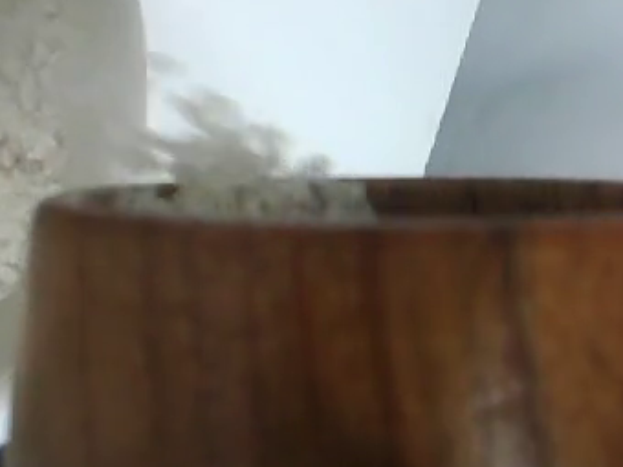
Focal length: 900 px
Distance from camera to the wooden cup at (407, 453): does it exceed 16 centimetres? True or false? false
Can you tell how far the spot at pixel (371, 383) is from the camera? about 6.5 centimetres
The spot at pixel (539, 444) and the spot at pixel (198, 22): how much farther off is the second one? about 21.0 centimetres
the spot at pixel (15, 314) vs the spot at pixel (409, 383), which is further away the spot at pixel (15, 314)
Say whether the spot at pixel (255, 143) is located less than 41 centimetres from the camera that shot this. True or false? true
